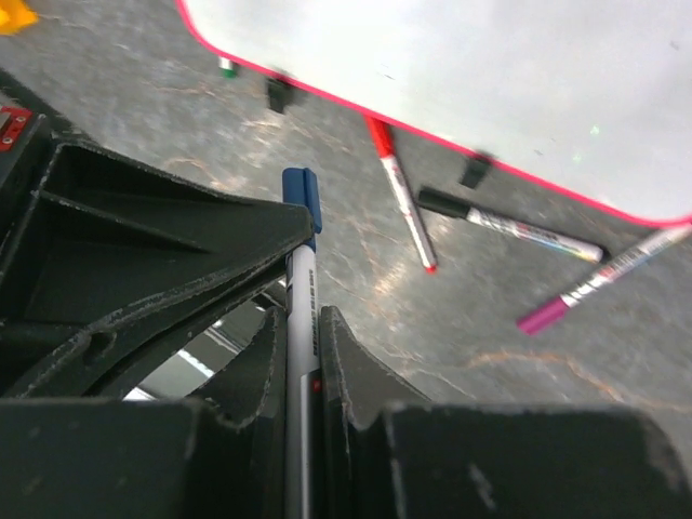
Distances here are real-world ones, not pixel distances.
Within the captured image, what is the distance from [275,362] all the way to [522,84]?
215 millimetres

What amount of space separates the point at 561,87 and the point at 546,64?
0.053 ft

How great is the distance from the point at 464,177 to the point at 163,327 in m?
0.260

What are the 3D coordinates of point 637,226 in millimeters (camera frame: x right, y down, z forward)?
(200, -23, 335)

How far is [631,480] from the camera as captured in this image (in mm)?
32

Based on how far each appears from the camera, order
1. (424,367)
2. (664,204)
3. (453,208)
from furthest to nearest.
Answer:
(424,367)
(453,208)
(664,204)

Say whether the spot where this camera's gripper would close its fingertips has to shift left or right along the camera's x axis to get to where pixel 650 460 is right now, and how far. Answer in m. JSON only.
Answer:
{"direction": "right", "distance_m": 0.033}

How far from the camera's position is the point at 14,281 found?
10.0 cm

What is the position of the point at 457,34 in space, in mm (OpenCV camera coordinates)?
(55, -111, 233)

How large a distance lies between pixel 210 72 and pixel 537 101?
0.818ft

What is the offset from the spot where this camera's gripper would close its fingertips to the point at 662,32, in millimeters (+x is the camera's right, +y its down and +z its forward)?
(135, -106, 42)

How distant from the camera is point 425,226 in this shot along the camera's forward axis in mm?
376

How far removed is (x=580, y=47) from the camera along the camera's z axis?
0.695ft

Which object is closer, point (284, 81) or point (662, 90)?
point (662, 90)

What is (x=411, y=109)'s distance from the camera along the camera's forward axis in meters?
0.306

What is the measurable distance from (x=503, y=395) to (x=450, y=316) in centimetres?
9.0

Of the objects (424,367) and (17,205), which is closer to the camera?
(17,205)

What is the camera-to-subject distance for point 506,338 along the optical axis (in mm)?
399

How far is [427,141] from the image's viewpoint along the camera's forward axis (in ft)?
1.143

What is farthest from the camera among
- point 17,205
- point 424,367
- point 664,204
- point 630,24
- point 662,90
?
point 424,367

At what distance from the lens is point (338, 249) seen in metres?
0.406

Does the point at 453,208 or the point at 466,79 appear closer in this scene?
the point at 466,79

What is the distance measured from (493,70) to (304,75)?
0.132 metres

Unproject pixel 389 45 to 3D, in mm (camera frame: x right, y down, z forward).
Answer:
(24, -119, 261)

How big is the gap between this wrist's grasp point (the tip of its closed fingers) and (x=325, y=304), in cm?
28.6

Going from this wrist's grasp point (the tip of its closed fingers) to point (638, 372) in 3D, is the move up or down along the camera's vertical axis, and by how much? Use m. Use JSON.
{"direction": "down", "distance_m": 0.071}

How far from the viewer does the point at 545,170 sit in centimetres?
30.3
